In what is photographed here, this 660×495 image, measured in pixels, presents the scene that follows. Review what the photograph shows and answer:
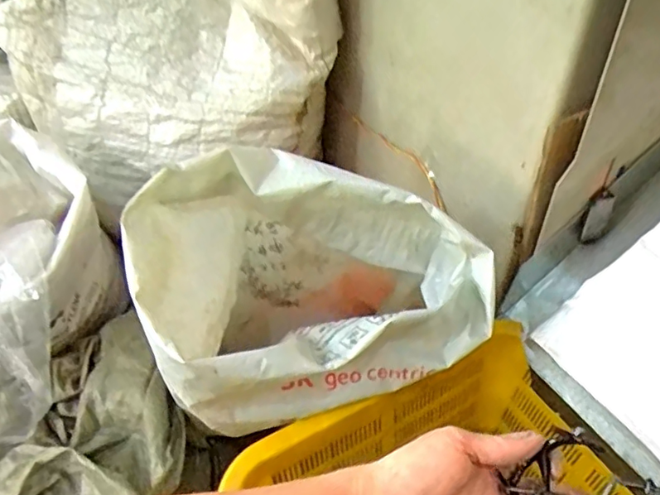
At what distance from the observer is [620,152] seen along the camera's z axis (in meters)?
0.642

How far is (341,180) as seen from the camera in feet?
2.004

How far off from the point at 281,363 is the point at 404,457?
18.0cm

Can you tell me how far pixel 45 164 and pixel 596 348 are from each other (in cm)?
79.3

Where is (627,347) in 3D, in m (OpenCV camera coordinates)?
(0.359, 0.121, 0.643)

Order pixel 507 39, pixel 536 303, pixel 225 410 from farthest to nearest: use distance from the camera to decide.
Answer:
pixel 536 303, pixel 507 39, pixel 225 410

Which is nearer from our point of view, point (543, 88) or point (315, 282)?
point (543, 88)

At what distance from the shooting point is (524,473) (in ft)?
1.177

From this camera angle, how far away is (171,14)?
781 millimetres

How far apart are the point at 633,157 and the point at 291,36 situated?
0.503 m

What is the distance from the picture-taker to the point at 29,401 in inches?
24.37

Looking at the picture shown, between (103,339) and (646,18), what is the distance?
0.795 m

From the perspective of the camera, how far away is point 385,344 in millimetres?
585

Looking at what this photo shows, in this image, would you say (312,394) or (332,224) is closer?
(312,394)

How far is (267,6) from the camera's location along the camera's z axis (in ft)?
2.662

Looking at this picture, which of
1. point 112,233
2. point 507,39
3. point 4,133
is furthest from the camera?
point 112,233

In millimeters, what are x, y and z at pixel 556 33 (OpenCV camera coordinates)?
(243, -230, 573)

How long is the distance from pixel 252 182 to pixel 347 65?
376mm

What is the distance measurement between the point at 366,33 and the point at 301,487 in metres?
0.715

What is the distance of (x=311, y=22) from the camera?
80.1 centimetres

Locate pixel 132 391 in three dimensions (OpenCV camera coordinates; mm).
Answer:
(-264, 192, 729)

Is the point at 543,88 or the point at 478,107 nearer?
the point at 543,88

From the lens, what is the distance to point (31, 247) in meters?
0.713
